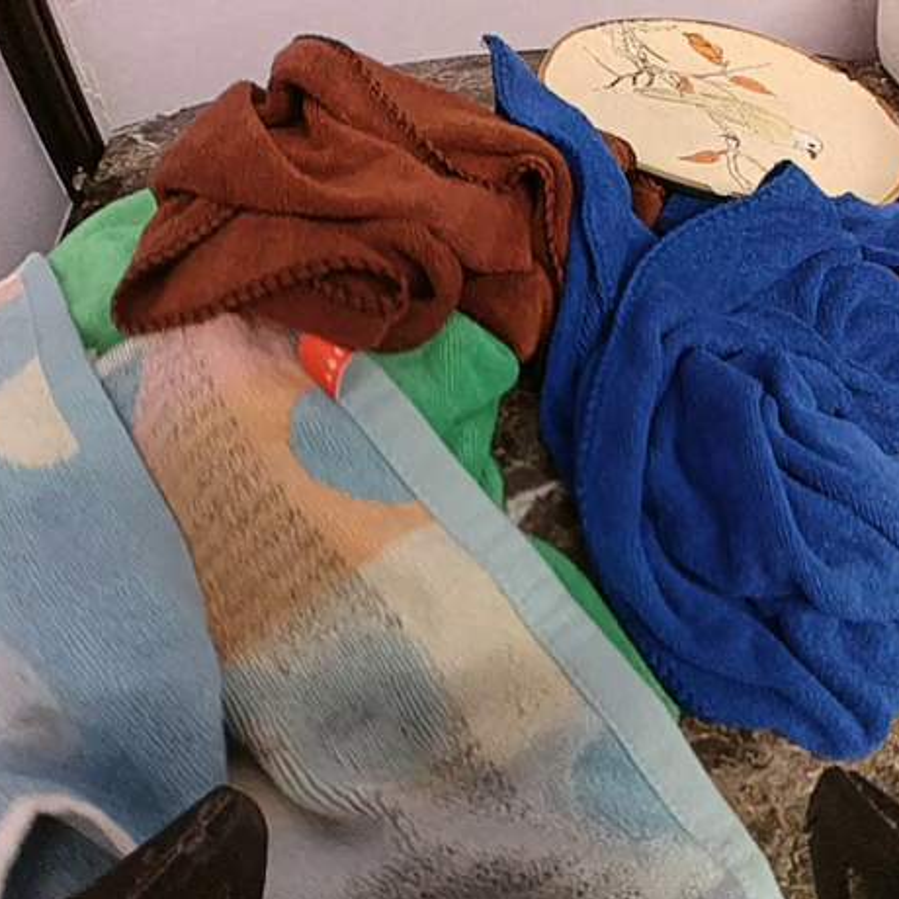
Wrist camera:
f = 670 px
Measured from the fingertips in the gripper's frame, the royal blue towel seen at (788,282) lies 9.6 centimetres to the right, 5.8 centimetres up and 17.7 centimetres forward.
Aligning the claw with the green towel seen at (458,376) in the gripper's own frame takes 2.1 centimetres to the left and 3.5 centimetres up.
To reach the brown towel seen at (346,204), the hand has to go left.
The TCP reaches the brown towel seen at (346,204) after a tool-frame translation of 5.0 centimetres to the left, 8.5 centimetres up and 11.7 centimetres forward.
